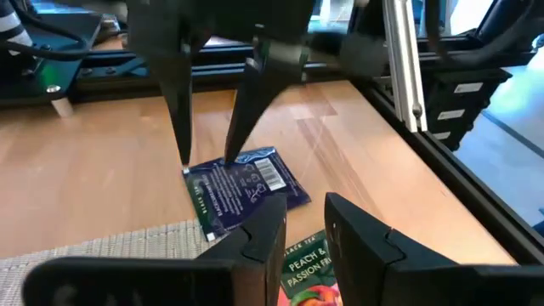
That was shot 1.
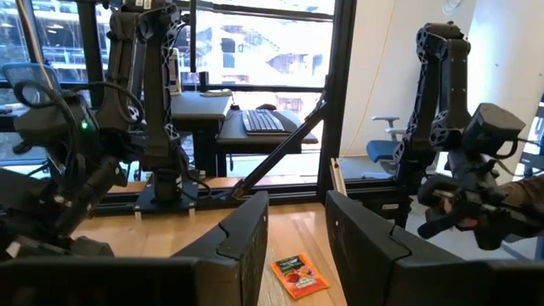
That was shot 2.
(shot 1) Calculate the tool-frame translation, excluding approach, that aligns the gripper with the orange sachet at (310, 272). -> I'd say 1.0 cm to the right and 6.0 cm down.
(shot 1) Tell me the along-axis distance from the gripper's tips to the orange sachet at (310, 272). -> 2.8 cm ahead.
